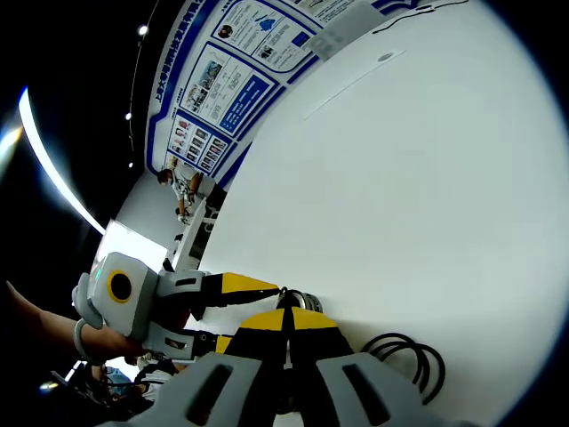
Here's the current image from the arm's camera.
<question>Range to point (260,216)?
A) 16.0 centimetres
B) 7.8 centimetres
C) 32.7 centimetres</question>
<answer>C)</answer>
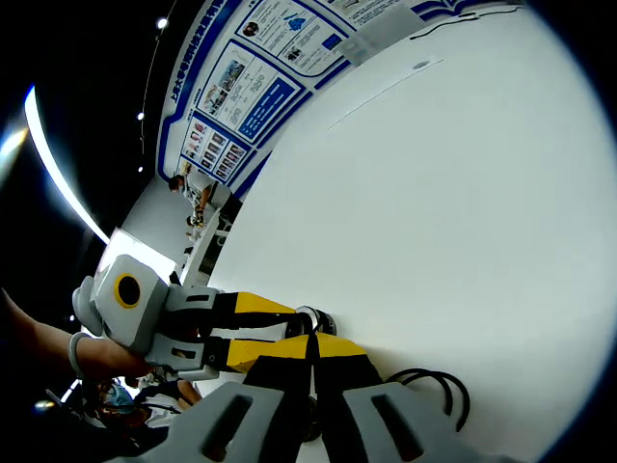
<question>Range to point (323,167)?
A) 30.9 centimetres
B) 14.5 centimetres
C) 6.8 centimetres</question>
<answer>A)</answer>
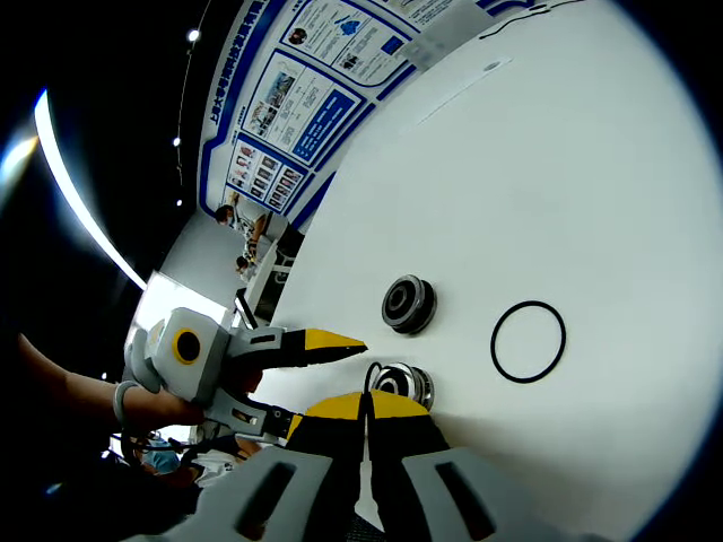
<question>Range to point (382,344)?
A) 19.8 centimetres
B) 39.2 centimetres
C) 77.6 centimetres</question>
<answer>A)</answer>
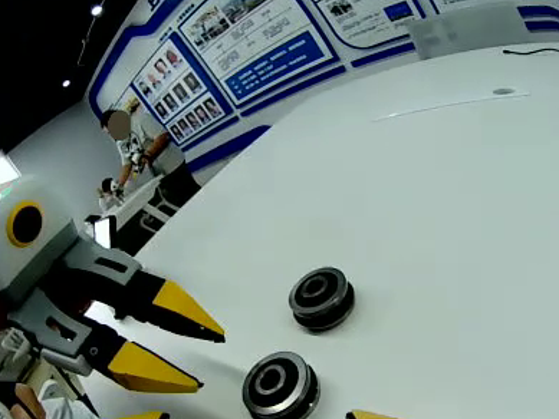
<question>Range to point (253,39)?
A) 663.3 centimetres
B) 133.9 centimetres
C) 389.0 centimetres
D) 228.2 centimetres</question>
<answer>D)</answer>
